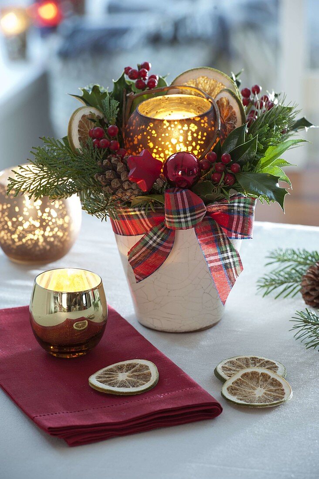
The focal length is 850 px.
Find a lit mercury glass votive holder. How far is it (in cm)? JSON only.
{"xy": [68, 311], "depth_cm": 71.3}
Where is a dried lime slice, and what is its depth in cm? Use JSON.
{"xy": [246, 363], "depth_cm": 72.2}
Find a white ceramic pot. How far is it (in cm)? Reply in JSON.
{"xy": [175, 287], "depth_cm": 79.1}
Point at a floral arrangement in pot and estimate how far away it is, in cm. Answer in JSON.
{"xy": [171, 182], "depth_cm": 75.8}
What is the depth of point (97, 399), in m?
0.679
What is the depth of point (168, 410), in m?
0.662
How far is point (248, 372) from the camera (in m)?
0.700
